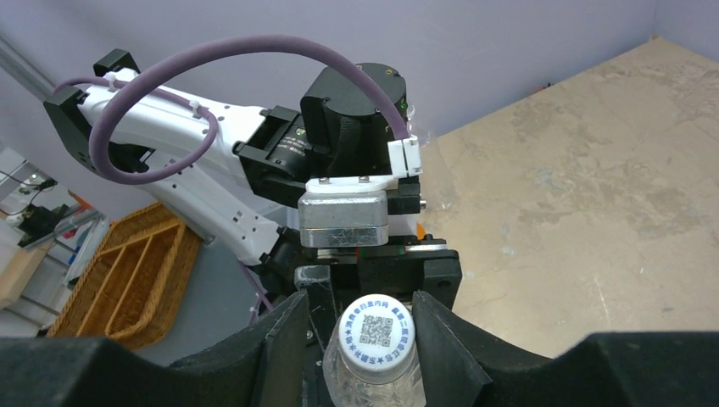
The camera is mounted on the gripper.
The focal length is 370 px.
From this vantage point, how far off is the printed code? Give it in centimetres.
14
